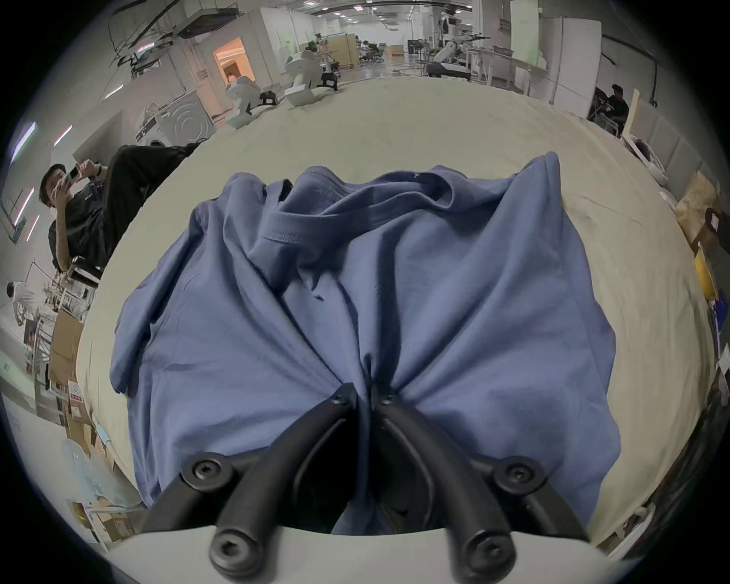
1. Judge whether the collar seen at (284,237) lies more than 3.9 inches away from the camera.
Yes
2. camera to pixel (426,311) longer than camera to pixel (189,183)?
No
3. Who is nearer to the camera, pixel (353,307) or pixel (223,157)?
Closer: pixel (353,307)
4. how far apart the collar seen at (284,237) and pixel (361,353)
Estimated: 3.3 inches.
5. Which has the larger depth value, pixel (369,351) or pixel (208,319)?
I think pixel (208,319).
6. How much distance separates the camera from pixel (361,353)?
Around 4.2 inches.
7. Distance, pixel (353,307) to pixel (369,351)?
They're about 1.1 inches apart.
